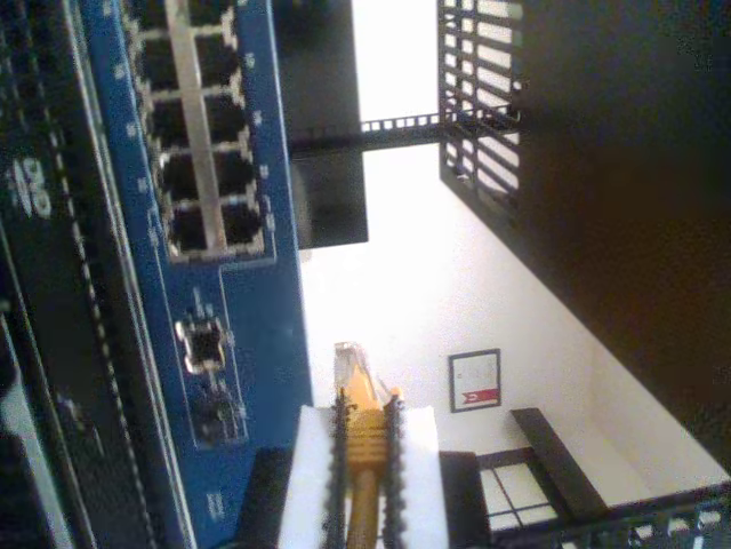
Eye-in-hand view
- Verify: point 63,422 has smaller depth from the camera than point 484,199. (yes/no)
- Yes.
